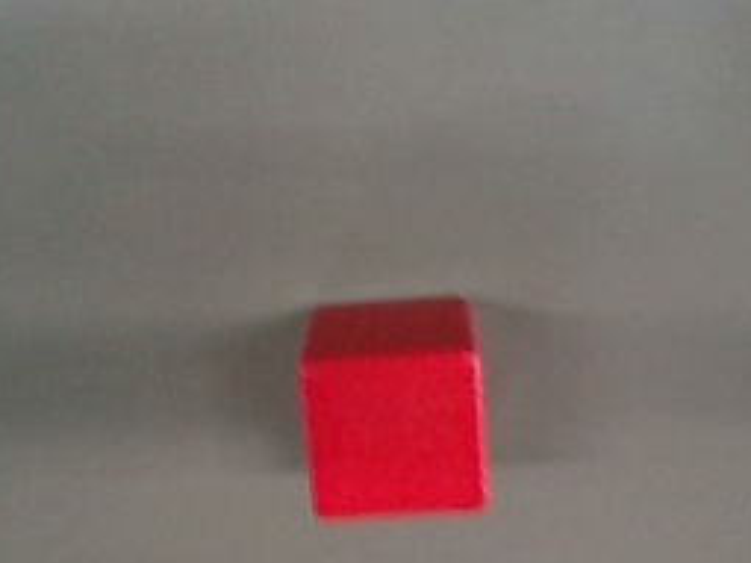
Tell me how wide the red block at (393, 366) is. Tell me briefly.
Just about 49 mm.
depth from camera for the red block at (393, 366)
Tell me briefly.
311 mm, roughly.
